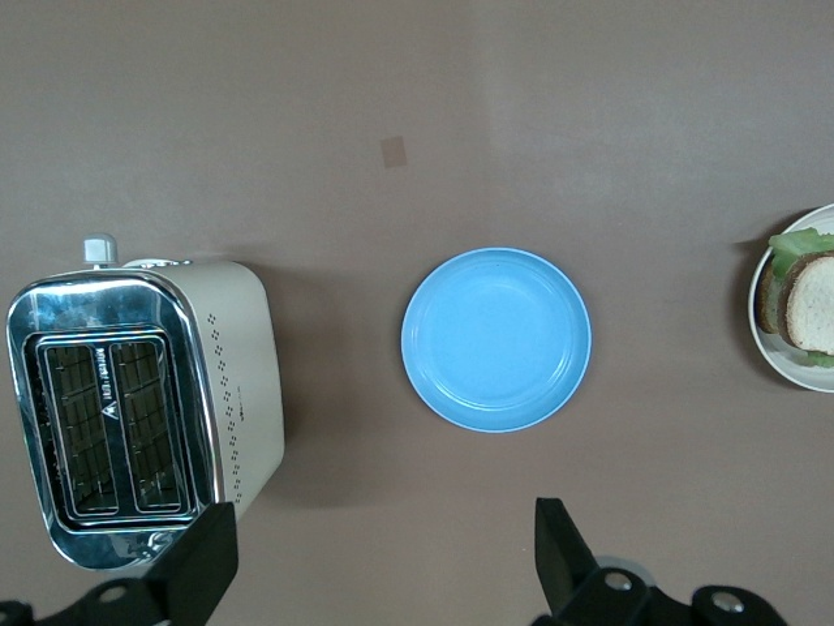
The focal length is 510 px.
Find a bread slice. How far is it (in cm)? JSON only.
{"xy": [805, 300], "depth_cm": 48.7}
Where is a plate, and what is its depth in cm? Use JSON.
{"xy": [497, 325], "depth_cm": 54.2}
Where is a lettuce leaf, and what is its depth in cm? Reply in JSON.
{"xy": [789, 247], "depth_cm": 49.2}
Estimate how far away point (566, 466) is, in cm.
57.3
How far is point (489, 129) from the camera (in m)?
0.522
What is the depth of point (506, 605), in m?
0.604
